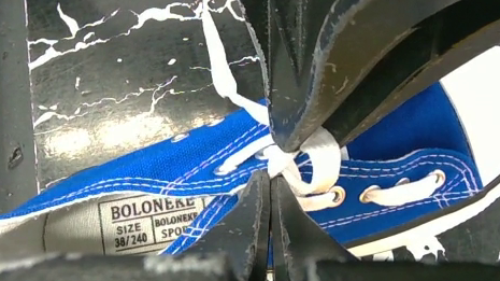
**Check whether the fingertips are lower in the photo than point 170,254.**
No.

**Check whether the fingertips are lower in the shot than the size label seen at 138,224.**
No.

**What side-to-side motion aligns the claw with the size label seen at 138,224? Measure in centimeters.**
Left 6.3 centimeters.

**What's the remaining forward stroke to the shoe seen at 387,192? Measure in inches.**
Around 0.3 inches.

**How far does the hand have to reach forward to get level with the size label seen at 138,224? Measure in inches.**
Around 0.5 inches.

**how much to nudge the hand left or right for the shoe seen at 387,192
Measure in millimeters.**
Right 48 millimeters.

